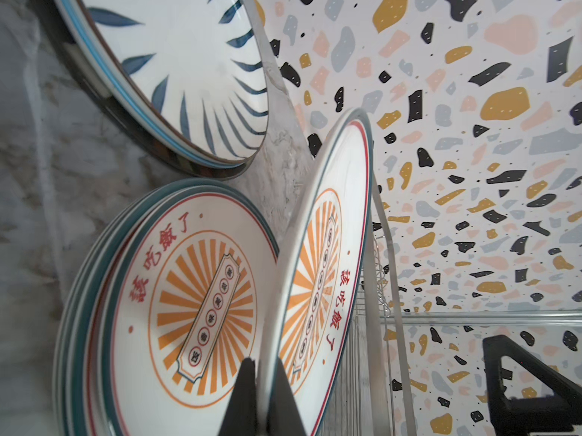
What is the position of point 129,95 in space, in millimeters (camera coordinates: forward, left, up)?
(131, 89, 63)

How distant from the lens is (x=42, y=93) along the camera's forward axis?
0.120 meters

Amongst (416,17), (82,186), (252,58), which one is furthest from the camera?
(416,17)

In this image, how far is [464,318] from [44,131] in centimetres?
106.6

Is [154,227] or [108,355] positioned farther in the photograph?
[154,227]

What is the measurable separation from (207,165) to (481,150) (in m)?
0.569

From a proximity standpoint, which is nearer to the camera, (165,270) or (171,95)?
(165,270)

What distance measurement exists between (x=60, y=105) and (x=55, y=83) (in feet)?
0.037

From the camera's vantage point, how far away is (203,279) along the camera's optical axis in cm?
17.2

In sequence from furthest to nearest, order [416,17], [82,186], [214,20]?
[416,17] → [214,20] → [82,186]

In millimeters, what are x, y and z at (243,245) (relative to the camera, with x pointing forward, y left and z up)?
(222, 44, -23)

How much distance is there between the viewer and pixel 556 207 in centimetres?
60.6

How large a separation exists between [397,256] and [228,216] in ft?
2.228

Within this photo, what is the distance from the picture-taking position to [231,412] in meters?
0.064

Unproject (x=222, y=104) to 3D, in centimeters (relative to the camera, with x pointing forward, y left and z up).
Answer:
(22.4, 6.3, 9.4)

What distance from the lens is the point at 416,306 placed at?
907mm

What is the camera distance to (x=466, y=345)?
83.7 cm

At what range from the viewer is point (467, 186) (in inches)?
23.79

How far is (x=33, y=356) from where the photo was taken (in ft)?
0.320

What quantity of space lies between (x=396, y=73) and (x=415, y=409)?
0.832 meters

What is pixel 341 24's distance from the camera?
0.448 metres

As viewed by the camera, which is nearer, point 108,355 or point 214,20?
point 108,355

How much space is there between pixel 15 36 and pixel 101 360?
0.155m
